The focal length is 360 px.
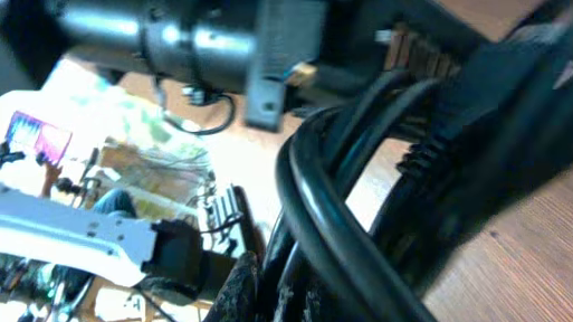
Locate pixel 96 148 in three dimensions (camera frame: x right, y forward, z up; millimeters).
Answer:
(-1221, 2302, 83)

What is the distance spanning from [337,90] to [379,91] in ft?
0.130

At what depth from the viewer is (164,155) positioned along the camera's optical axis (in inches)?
97.28

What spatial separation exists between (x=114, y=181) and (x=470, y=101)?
244.4 cm

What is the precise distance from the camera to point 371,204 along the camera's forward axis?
0.410 metres

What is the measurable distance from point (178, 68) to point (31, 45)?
66 mm

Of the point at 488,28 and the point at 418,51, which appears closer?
the point at 418,51

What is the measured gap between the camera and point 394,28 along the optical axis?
0.134 metres

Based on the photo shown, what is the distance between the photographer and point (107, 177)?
7.417ft

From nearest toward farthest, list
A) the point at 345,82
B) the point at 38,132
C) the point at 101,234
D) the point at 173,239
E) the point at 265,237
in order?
the point at 345,82, the point at 101,234, the point at 173,239, the point at 265,237, the point at 38,132

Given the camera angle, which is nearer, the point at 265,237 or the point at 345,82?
the point at 345,82

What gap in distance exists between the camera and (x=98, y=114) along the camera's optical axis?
231.9 cm

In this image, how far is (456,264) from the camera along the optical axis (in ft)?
1.022

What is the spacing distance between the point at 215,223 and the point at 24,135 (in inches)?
86.17

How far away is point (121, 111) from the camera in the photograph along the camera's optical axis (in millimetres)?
2359

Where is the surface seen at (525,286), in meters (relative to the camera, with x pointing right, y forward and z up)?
(0.173, 0.267, -0.091)

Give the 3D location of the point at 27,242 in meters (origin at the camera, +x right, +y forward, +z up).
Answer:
(-0.247, 0.342, -0.077)

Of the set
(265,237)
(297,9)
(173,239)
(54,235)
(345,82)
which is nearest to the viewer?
(297,9)

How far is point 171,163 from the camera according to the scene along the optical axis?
8.088 ft

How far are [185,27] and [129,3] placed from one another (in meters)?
0.028

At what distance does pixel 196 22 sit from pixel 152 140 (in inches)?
97.61

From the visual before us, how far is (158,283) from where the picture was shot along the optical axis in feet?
1.319

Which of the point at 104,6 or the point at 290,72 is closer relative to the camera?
the point at 290,72
